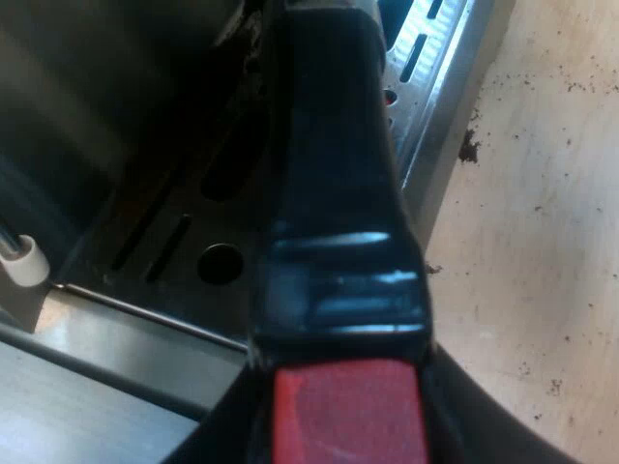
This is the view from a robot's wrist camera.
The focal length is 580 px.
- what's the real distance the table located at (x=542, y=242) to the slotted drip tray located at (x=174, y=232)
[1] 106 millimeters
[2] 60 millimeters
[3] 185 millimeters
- [3] 185 millimeters
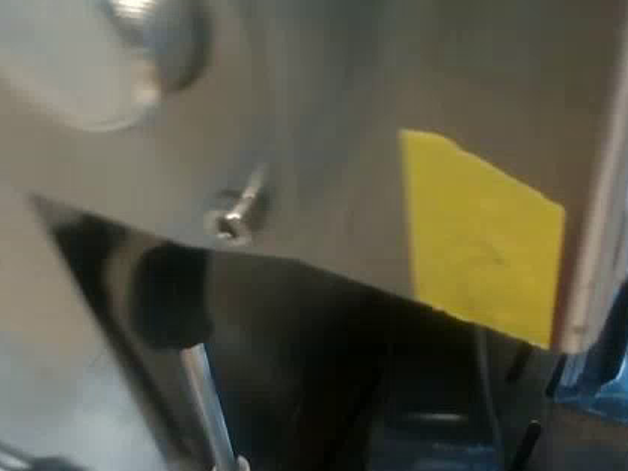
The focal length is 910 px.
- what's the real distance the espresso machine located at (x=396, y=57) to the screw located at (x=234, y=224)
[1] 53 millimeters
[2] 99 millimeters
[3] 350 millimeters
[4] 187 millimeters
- [1] 53 millimeters
